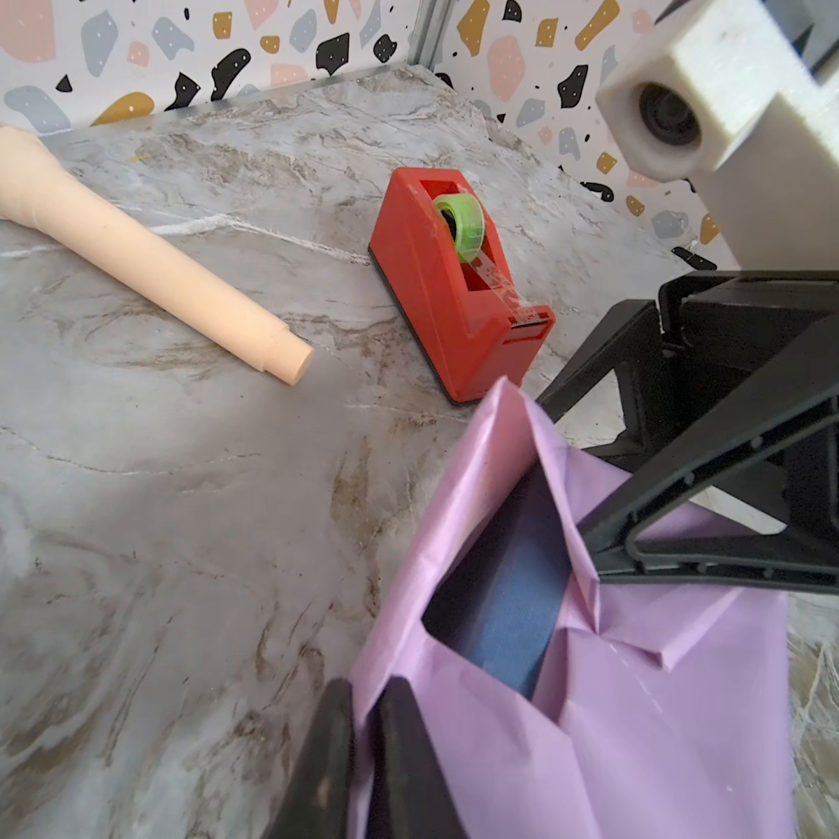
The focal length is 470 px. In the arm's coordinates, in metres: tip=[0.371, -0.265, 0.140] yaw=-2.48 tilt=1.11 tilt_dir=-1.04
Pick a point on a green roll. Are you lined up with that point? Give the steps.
Green roll: pixel (459, 208)
Where the gripper would land, going straight down: (287, 762)
Error right in the picture ≈ 0.070 m
Error up in the picture ≈ 0.277 m
Picture right, in the arm's axes = (cos(yaw), sin(yaw)) = (cos(-2.48), sin(-2.48)) = (-0.789, -0.614)
Picture up, in the arm's axes = (-sin(yaw), cos(yaw)) = (0.614, -0.789)
Move = error right * picture right + error up * picture up = 0.070 * (-0.789, -0.614) + 0.277 * (0.614, -0.789) = (0.115, -0.262) m
Target = tip + move = (0.371, -0.265) + (0.115, -0.262) = (0.486, -0.527) m
Length of the move = sqrt(0.115^2 + (-0.262)^2) = 0.286 m
Lined up (within 0.02 m)? 0.286 >= 0.02, so no
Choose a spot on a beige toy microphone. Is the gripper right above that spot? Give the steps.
Beige toy microphone: pixel (1, 161)
Where the gripper would land, going straight down: (287, 762)
Error right in the picture ≈ -0.190 m
Error up in the picture ≈ 0.257 m
Picture right, in the arm's axes = (cos(yaw), sin(yaw)) = (cos(-2.48), sin(-2.48)) = (-0.789, -0.614)
Picture up, in the arm's axes = (-sin(yaw), cos(yaw)) = (0.614, -0.789)
Move = error right * picture right + error up * picture up = -0.190 * (-0.789, -0.614) + 0.257 * (0.614, -0.789) = (0.308, -0.086) m
Target = tip + move = (0.371, -0.265) + (0.308, -0.086) = (0.679, -0.351) m
Length of the move = sqrt(0.308^2 + (-0.086)^2) = 0.320 m
Lined up (within 0.02 m)? 0.320 >= 0.02, so no
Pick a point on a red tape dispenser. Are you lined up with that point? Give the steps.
Red tape dispenser: pixel (435, 246)
Where the gripper would land, going straight down: (287, 762)
Error right in the picture ≈ 0.060 m
Error up in the picture ≈ 0.261 m
Picture right, in the arm's axes = (cos(yaw), sin(yaw)) = (cos(-2.48), sin(-2.48)) = (-0.789, -0.614)
Picture up, in the arm's axes = (-sin(yaw), cos(yaw)) = (0.614, -0.789)
Move = error right * picture right + error up * picture up = 0.060 * (-0.789, -0.614) + 0.261 * (0.614, -0.789) = (0.113, -0.243) m
Target = tip + move = (0.371, -0.265) + (0.113, -0.243) = (0.484, -0.508) m
Length of the move = sqrt(0.113^2 + (-0.243)^2) = 0.268 m
Lined up (within 0.02 m)? 0.268 >= 0.02, so no
